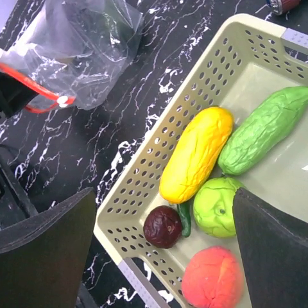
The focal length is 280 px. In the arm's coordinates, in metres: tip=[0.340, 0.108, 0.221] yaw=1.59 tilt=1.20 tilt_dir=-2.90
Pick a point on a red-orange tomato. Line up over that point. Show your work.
Red-orange tomato: pixel (212, 279)
Where the gripper would land: (251, 213)
Offset right in the image ≈ -0.031 m
Offset up in the image ≈ -0.065 m
Image right, in the arm's axes = (cos(yaw), sin(yaw)) = (cos(1.59), sin(1.59)) = (-0.019, 1.000)
Image up, in the arm's axes = (-sin(yaw), cos(yaw)) = (-1.000, -0.019)
Move = offset right * image right + offset up * image up = -0.031 * (-0.019, 1.000) + (-0.065) * (-1.000, -0.019) = (0.066, -0.030) m
Target = tip + move = (0.340, 0.108) + (0.066, -0.030) = (0.406, 0.078) m
Distance to move = sqrt(0.066^2 + (-0.030)^2) = 0.072 m
Already lined up (within 0.02 m)? 0.072 >= 0.02, so no
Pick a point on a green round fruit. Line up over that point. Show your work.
Green round fruit: pixel (219, 205)
Where the gripper would land: (251, 213)
Offset right in the image ≈ -0.018 m
Offset up in the image ≈ 0.005 m
Image right, in the arm's axes = (cos(yaw), sin(yaw)) = (cos(1.59), sin(1.59)) = (-0.019, 1.000)
Image up, in the arm's axes = (-sin(yaw), cos(yaw)) = (-1.000, -0.019)
Move = offset right * image right + offset up * image up = -0.018 * (-0.019, 1.000) + 0.005 * (-1.000, -0.019) = (-0.005, -0.018) m
Target = tip + move = (0.340, 0.108) + (-0.005, -0.018) = (0.335, 0.090) m
Distance to move = sqrt((-0.005)^2 + (-0.018)^2) = 0.019 m
Already lined up (within 0.02 m)? 0.019 < 0.02, so yes
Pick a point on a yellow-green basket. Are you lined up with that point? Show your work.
Yellow-green basket: pixel (148, 164)
Where the gripper would land: (251, 213)
Offset right in the image ≈ -0.106 m
Offset up in the image ≈ 0.061 m
Image right, in the arm's axes = (cos(yaw), sin(yaw)) = (cos(1.59), sin(1.59)) = (-0.019, 1.000)
Image up, in the arm's axes = (-sin(yaw), cos(yaw)) = (-1.000, -0.019)
Move = offset right * image right + offset up * image up = -0.106 * (-0.019, 1.000) + 0.061 * (-1.000, -0.019) = (-0.059, -0.107) m
Target = tip + move = (0.340, 0.108) + (-0.059, -0.107) = (0.281, 0.001) m
Distance to move = sqrt((-0.059)^2 + (-0.107)^2) = 0.122 m
Lined up (within 0.02 m)? 0.122 >= 0.02, so no
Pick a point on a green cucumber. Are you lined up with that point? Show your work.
Green cucumber: pixel (267, 125)
Where the gripper would land: (251, 213)
Offset right in the image ≈ 0.034 m
Offset up in the image ≈ 0.086 m
Image right, in the arm's axes = (cos(yaw), sin(yaw)) = (cos(1.59), sin(1.59)) = (-0.019, 1.000)
Image up, in the arm's axes = (-sin(yaw), cos(yaw)) = (-1.000, -0.019)
Move = offset right * image right + offset up * image up = 0.034 * (-0.019, 1.000) + 0.086 * (-1.000, -0.019) = (-0.087, 0.032) m
Target = tip + move = (0.340, 0.108) + (-0.087, 0.032) = (0.253, 0.140) m
Distance to move = sqrt((-0.087)^2 + 0.032^2) = 0.093 m
Lined up (within 0.02 m)? 0.093 >= 0.02, so no
